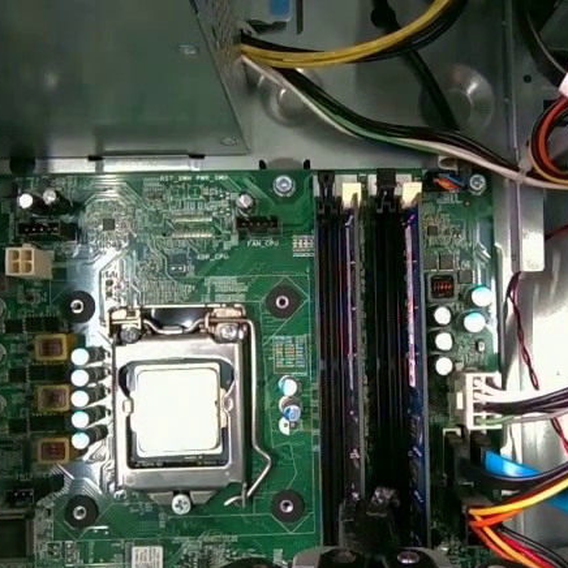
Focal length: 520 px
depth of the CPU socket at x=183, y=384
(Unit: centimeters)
18

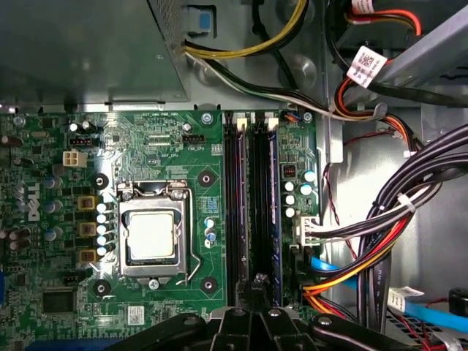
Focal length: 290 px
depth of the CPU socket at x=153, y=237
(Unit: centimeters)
20

